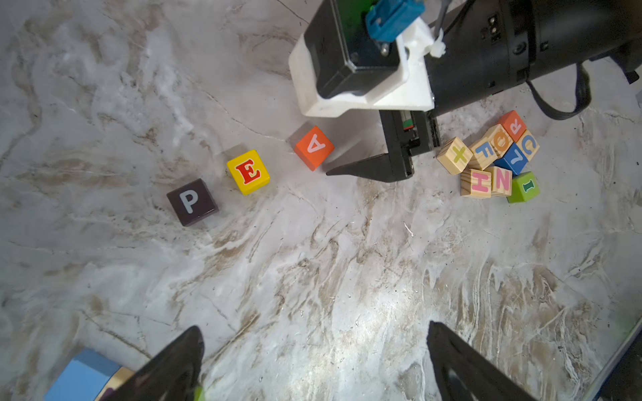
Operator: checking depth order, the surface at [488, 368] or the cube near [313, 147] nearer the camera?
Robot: the surface at [488, 368]
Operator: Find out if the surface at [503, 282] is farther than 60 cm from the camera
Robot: no
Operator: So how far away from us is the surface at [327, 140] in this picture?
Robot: 22.5 cm
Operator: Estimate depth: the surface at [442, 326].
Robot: 8.9 cm
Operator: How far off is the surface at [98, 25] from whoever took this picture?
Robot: 19.9 cm
